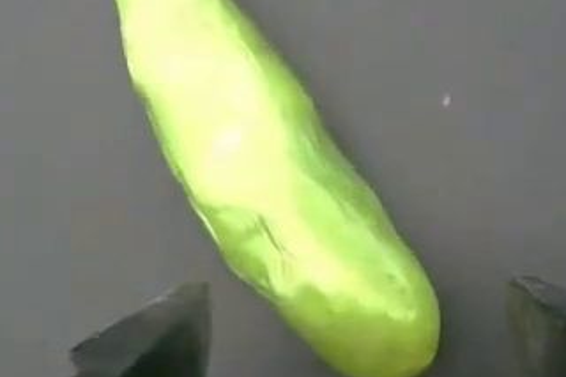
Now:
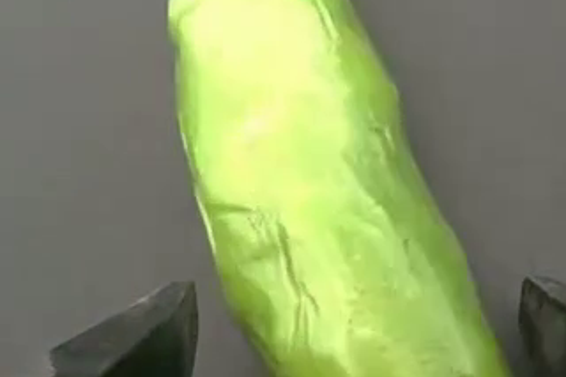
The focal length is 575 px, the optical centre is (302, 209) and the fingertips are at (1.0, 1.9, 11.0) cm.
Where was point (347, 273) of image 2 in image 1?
[311, 234]
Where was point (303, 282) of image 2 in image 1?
[283, 246]
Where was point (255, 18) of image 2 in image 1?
[198, 67]
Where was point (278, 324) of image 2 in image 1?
[273, 276]
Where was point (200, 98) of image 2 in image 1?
[177, 133]
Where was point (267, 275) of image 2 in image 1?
[257, 247]
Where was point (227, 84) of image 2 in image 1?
[193, 120]
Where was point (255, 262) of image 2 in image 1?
[247, 241]
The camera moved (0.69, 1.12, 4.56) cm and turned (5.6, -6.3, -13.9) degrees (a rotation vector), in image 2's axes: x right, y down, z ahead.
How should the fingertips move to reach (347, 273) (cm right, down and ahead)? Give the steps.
Match in image 1: (311, 234)
Lens distortion: small
With the camera's turn undone = (311, 234) rotated by (-5.6, 6.3, 13.9) degrees = (361, 300)
Shift in y = 300 − 273 = 27 px
Pixels from centre = 300 − 209 = 91 px
Depth = (focal length × move down − pixels from centre × move ahead) / shift = (575 × 1.12 − 91 × 4.56) / 27 = (644 − 414.96) / 27 = 229.04 / 27 = 8.5 cm
Right of the camera = (x − centre x) × depth / focal length = (347 − 302) × 8.5 / 575 = 0.7 cm
Down from the camera = (y − centre y) × depth / focal length = (273 − 209) × 8.5 / 575 = 0.9 cm
Offset = (right, down, depth) − fingertips = (0.7, 0.9, 8.5) − (1.0, 1.9, 11.0) = (-0.3, -1.0, -2.5) cm
Between the fingers? maybe
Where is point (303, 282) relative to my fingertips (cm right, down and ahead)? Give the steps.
Match in image 1: (283, 246)
Lens distortion: small
With the camera's turn undone = (283, 246) rotated by (-5.6, 6.3, 13.9) degrees = (331, 305)
Shift in x = 331 − 303 = 28 px
Pixels from centre = 331 − 302 = 29 px
Depth = (focal length × move right − pixels from centre × move ahead) / shift = (575 × 0.69 − 29 × 4.56) / 28 = (396.75 − 132.24) / 28 = 264.51 / 28 = 9.4 cm
Right of the camera = (x − centre x) × depth / focal length = (303 − 302) × 9.4 / 575 = 0.0 cm
Down from the camera = (y − centre y) × depth / focal length = (282 − 209) × 9.4 / 575 = 1.2 cm
Offset = (right, down, depth) − fingertips = (0.0, 1.2, 9.4) − (1.0, 1.9, 11.0) = (-1.0, -0.7, -1.6) cm
Between the fingers? maybe
